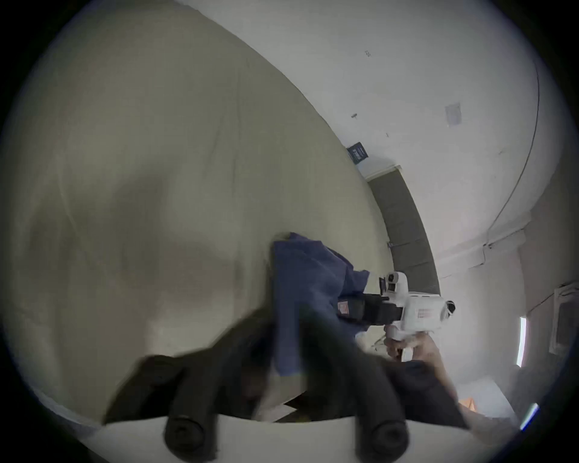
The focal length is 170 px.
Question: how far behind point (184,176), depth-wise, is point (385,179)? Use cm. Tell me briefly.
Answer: It's 107.2 cm farther away.

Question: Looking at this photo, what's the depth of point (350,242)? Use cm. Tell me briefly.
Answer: I'd say 48.1 cm.

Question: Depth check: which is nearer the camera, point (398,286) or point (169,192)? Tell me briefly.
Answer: point (169,192)

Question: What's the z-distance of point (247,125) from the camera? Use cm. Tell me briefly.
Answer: Estimated at 24.3 cm.

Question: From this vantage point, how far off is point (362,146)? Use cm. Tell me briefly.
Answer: Looks like 110.9 cm.

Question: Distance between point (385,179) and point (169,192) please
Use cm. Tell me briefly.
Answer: Somewhere around 145.5 cm.

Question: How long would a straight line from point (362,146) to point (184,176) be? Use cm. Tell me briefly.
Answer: It comes to 130.7 cm.

